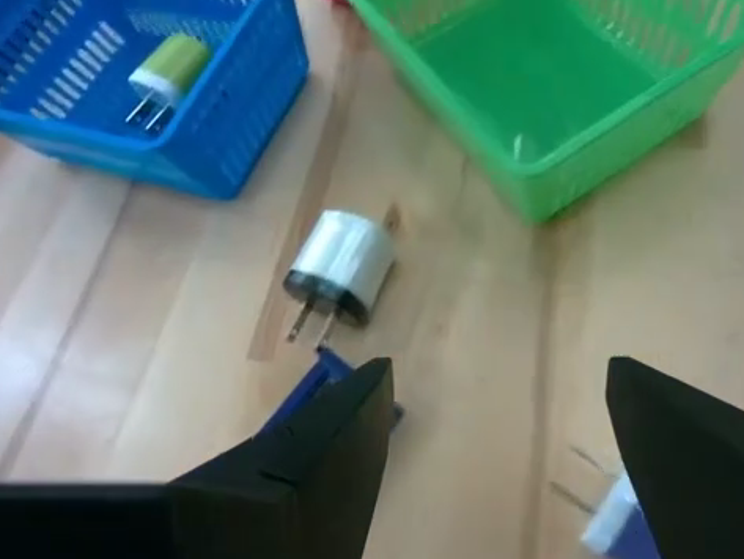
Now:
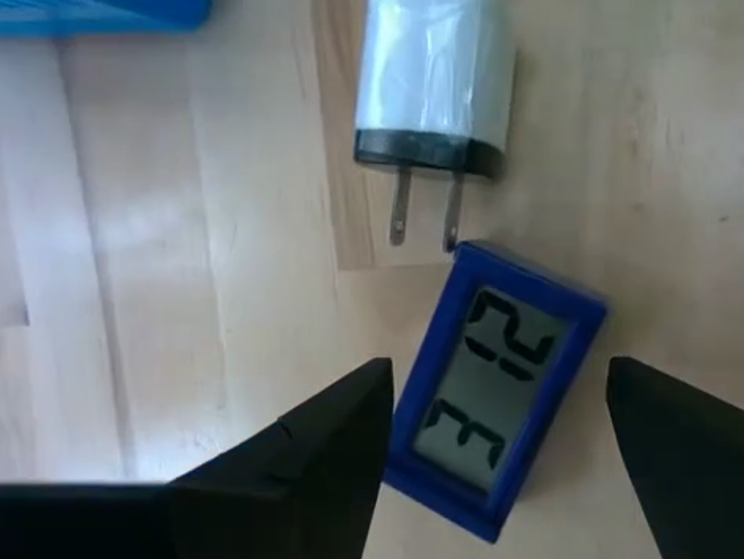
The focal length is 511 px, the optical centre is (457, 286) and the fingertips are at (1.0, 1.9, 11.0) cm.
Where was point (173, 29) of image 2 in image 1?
[210, 197]
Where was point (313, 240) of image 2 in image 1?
[238, 335]
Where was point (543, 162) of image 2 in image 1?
[388, 327]
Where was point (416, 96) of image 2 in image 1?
[329, 261]
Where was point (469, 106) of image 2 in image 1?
[355, 271]
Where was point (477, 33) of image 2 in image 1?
[373, 237]
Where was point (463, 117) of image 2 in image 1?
[350, 276]
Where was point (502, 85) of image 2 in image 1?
[378, 270]
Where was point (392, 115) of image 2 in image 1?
[313, 266]
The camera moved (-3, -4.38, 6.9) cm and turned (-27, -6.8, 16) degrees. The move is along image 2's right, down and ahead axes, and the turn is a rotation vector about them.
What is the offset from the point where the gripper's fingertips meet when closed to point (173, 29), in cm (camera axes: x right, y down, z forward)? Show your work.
Match in image 1: (210, 197)
Lens distortion: small, but there's too little parallax to triangulate reliably
Depth ≈ 13.5 cm
Right of the camera = (x − centre x) × depth ÷ focal length = (173 − 457) × 13.5 ÷ 511 = -7.5 cm
Down from the camera = (y − centre y) × depth ÷ focal length = (29 − 286) × 13.5 ÷ 511 = -6.8 cm
From the fingertips = (right, down, depth) − fingertips = (-7.5, -6.8, 13.5) − (1.0, 1.9, 11.0) = (-8.5, -8.7, 2.5) cm
Between the fingers? no
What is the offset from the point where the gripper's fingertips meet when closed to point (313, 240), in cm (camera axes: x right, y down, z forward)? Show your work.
Match in image 1: (238, 335)
Lens distortion: small
Without the rotation = (238, 335) rotated by (27, 6.8, -16) degrees = (287, 144)
Disparity in y = 144 − 240 = -96 px
Pixels from centre = 144 − 286 = -142 px
Depth = (focal length × move down − pixels from centre × move ahead) ÷ disparity = (511 × (-4.38) − (-142) × 6.9) ÷ (-96) = (-2238.18 − (-979.8)) ÷ (-96) = -1258.38 ÷ (-96) = 13.1 cm
Right of the camera = (x − centre x) × depth ÷ focal length = (313 − 457) × 13.1 ÷ 511 = -3.7 cm
Down from the camera = (y − centre y) × depth ÷ focal length = (240 − 286) × 13.1 ÷ 511 = -1.2 cm
From the fingertips = (right, down, depth) − fingertips = (-3.7, -1.2, 13.1) − (1.0, 1.9, 11.0) = (-4.7, -3.1, 2.1) cm
Between the fingers? no
